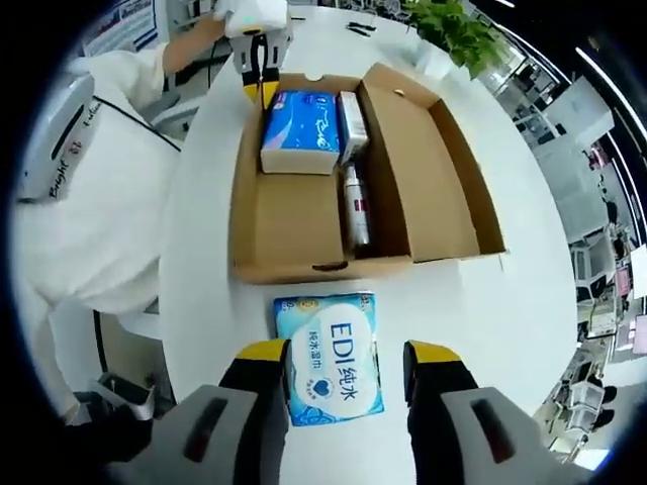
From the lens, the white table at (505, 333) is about 29.1 cm away.
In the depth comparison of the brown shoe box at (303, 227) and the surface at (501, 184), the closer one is the brown shoe box at (303, 227).
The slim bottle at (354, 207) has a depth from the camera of 25.3 cm.
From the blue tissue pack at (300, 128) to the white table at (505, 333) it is 48.7 cm.
